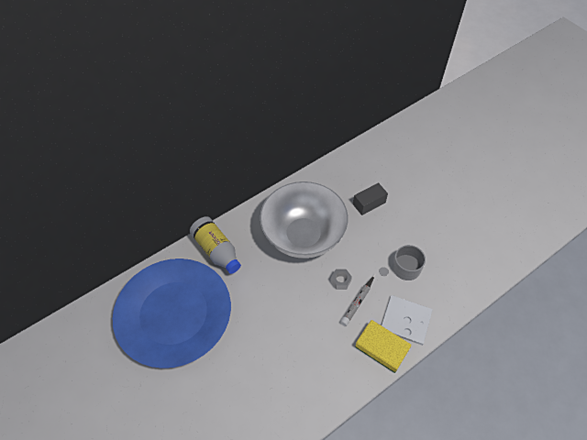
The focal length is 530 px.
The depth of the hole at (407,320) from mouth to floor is 0.6 centimetres.
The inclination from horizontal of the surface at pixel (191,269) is 12 degrees.
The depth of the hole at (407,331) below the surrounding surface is 0.7 centimetres.
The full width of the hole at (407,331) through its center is 1.6 centimetres.
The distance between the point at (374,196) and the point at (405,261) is 16.5 centimetres.
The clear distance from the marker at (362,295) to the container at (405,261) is 4.1 centimetres.
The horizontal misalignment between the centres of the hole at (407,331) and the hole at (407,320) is 2.5 centimetres.
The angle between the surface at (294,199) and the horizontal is 53 degrees.
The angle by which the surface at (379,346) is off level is 0 degrees.
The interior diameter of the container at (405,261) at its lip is 5.9 centimetres.
